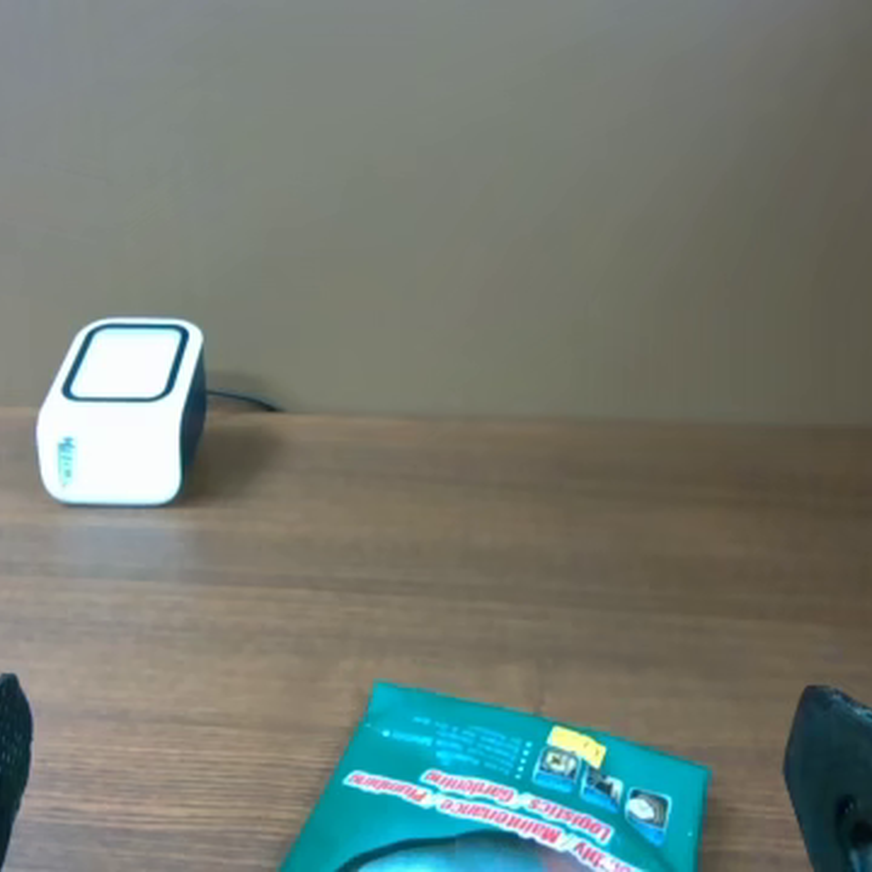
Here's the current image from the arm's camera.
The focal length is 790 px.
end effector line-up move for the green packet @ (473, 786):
2.2 cm to the right, 16.2 cm down
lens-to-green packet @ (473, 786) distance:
28.2 cm
